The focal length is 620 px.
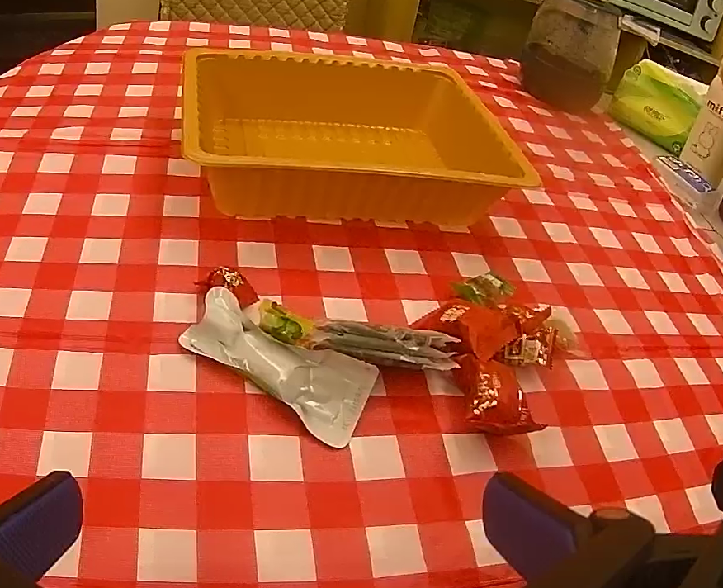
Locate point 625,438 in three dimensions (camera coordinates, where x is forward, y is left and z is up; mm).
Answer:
(376, -178, -93)

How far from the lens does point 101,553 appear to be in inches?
9.81

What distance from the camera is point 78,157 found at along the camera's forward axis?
0.48 m

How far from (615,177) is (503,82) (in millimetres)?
242

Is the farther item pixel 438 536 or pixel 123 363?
pixel 123 363

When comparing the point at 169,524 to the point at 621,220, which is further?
the point at 621,220

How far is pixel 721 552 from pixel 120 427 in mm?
294

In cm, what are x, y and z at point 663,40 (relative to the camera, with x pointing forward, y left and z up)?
(133.0, -77.7, 63.8)

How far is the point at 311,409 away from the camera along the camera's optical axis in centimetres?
33.0

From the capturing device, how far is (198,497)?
0.933ft

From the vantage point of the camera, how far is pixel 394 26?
1336 mm

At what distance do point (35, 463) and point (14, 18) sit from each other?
339.4cm

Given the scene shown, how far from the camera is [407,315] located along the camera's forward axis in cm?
41.8

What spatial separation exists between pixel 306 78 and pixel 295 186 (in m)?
0.18

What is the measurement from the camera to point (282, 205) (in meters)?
0.46

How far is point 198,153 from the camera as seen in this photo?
396mm

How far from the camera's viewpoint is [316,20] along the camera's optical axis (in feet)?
4.42

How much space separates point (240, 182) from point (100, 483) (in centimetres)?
23.4

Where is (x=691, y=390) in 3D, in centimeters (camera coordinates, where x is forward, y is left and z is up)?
(42.5, -25.8, -7.0)

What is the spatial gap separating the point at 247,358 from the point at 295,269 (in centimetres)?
10.6

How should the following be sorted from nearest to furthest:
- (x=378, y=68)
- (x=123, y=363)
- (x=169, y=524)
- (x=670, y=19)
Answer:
(x=169, y=524)
(x=123, y=363)
(x=378, y=68)
(x=670, y=19)

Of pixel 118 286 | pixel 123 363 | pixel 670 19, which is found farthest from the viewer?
pixel 670 19

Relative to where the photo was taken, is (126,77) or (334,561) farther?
(126,77)
